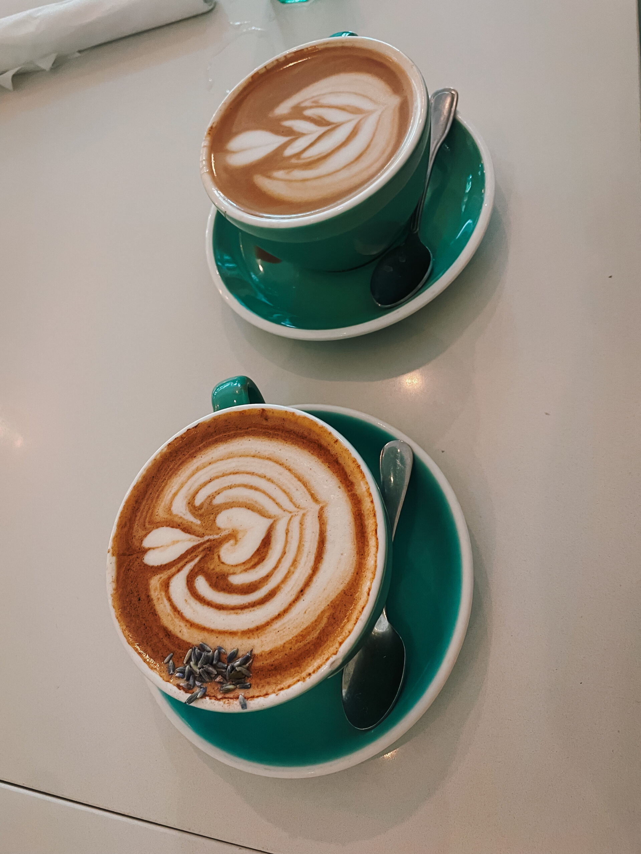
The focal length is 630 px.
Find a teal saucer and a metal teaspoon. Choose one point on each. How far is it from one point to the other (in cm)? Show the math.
Teal saucer: pixel (408, 610), depth ≈ 27.5 cm
Metal teaspoon: pixel (383, 641), depth ≈ 26.6 cm
Difference across the image ≈ 1.6 cm
Depth difference = 27.5 − 26.6 = 0.9 cm
Distance = √(difference across the image² + depth difference²) = √(1.6² + 0.9²) = 1.8 cm
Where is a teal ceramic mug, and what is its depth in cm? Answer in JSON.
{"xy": [374, 602], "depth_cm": 23.6}
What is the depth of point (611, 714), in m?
0.251
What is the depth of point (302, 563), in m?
0.256
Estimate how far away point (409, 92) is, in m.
0.305
